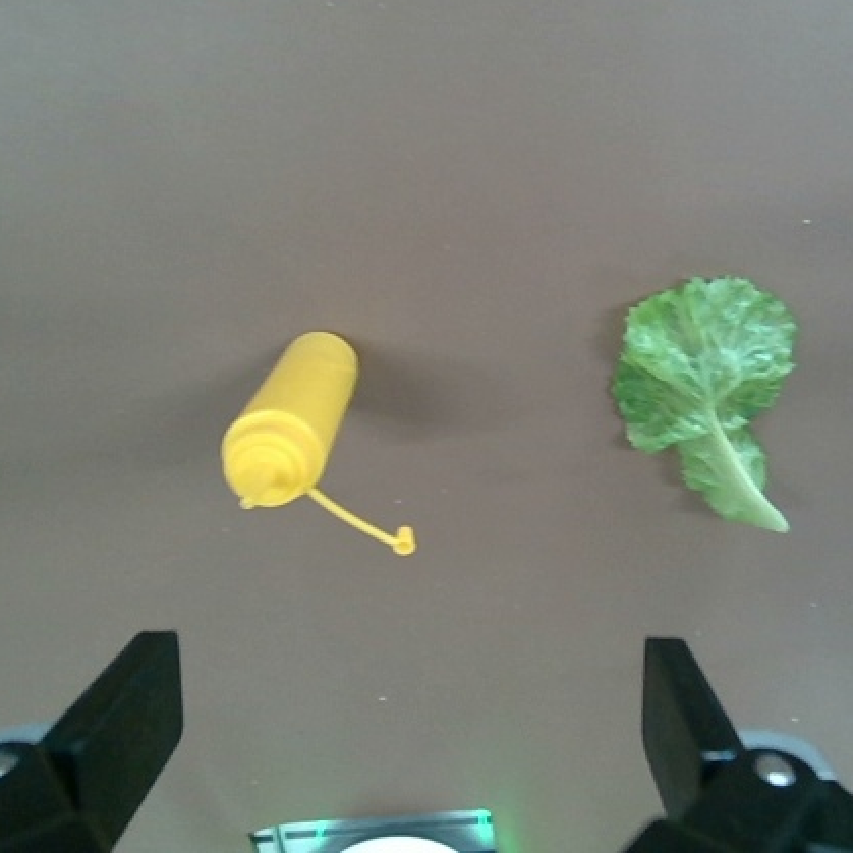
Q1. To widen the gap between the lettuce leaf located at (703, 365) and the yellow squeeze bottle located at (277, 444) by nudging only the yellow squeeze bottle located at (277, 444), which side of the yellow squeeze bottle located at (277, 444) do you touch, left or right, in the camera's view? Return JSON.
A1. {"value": "right"}

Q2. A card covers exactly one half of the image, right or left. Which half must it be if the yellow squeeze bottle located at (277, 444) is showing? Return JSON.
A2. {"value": "right"}

